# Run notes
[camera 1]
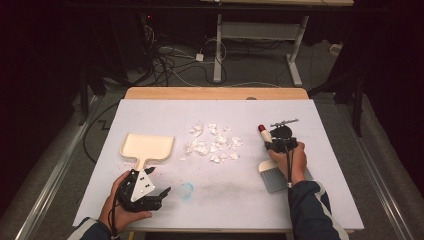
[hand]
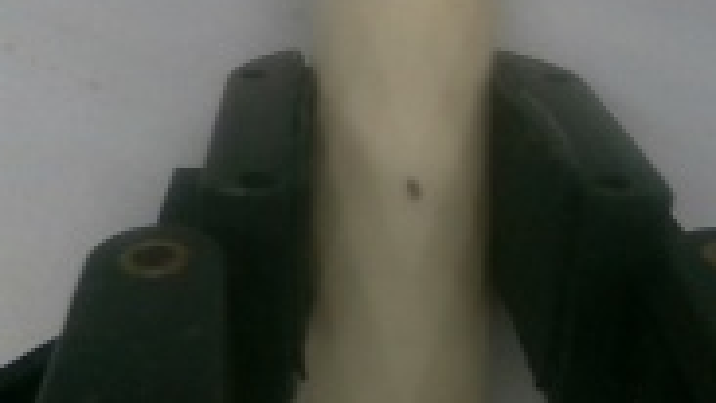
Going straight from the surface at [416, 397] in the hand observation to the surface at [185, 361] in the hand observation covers 2.9 cm.
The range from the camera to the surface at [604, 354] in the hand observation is 8.0 cm.
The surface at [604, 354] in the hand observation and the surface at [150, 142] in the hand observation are 6.2 cm apart.
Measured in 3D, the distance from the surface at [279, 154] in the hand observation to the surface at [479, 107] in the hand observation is 2.5 cm.
